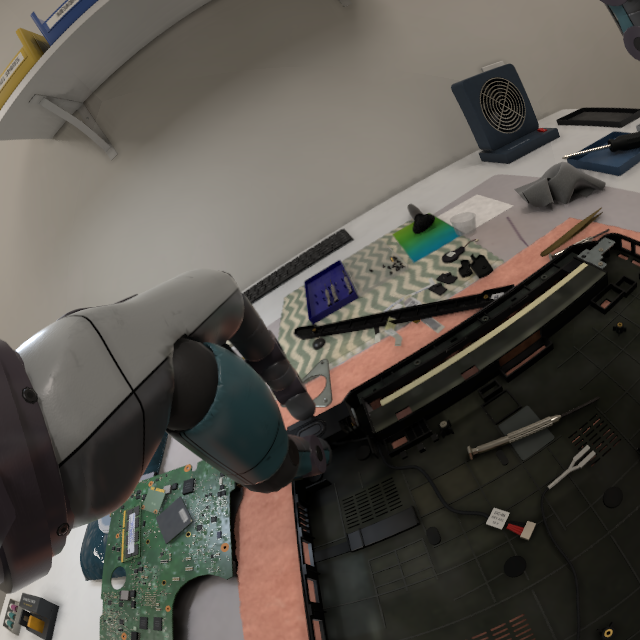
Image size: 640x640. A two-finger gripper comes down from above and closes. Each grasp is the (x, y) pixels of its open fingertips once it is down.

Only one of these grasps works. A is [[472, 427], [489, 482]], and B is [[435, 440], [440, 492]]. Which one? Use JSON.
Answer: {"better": "A", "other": "misses"}

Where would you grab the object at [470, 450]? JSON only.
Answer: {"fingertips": [[529, 412], [546, 447]]}

